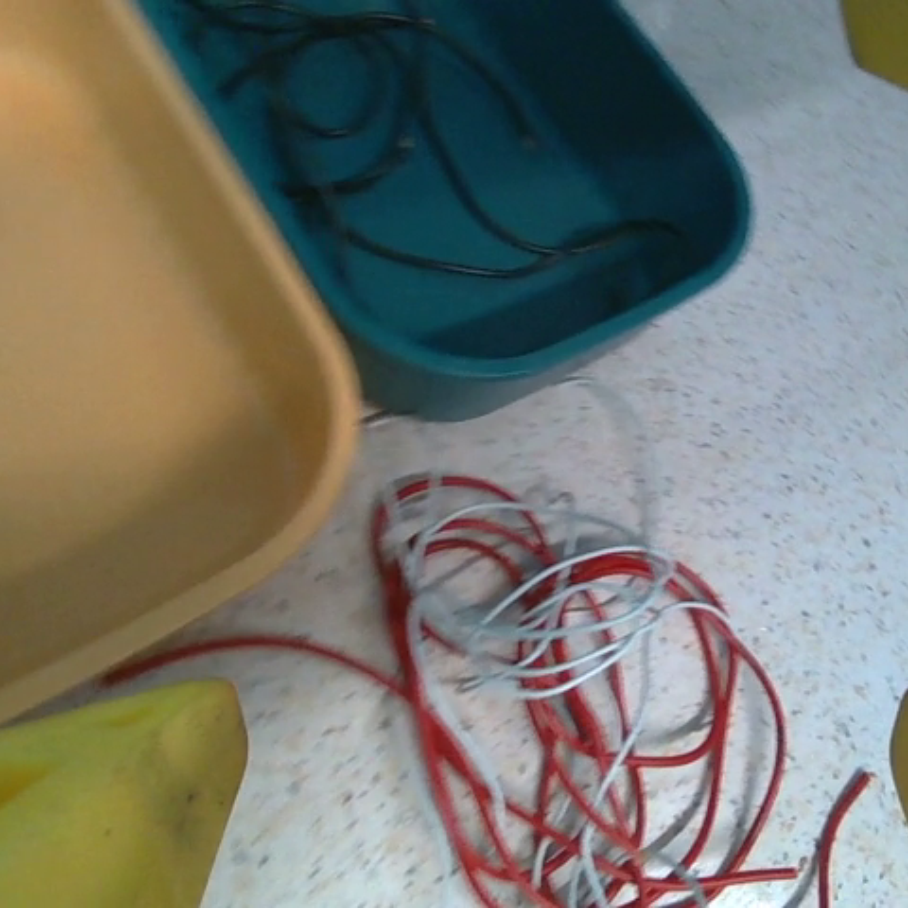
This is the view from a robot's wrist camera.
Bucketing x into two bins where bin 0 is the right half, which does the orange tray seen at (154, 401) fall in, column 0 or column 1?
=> Column 1.
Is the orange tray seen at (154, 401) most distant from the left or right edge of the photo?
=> Right.
